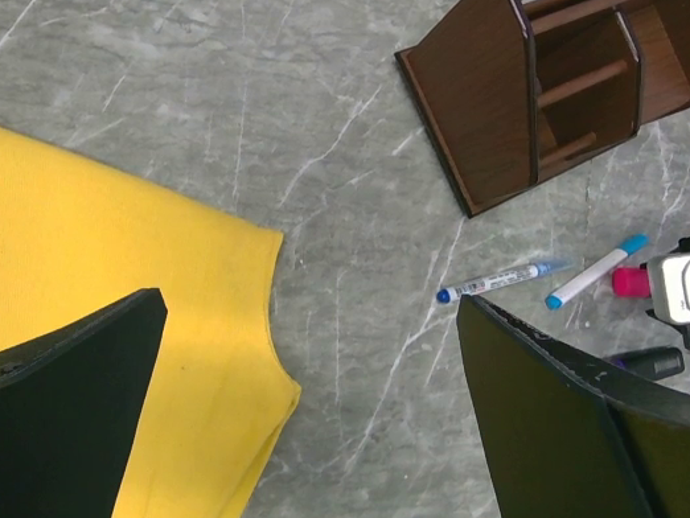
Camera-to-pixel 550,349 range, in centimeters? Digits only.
10.1

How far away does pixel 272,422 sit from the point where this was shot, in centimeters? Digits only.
33.0

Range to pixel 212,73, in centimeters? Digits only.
37.5

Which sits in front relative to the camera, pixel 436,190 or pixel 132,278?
pixel 132,278

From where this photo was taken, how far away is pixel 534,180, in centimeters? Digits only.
34.7

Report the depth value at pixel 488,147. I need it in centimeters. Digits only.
36.8

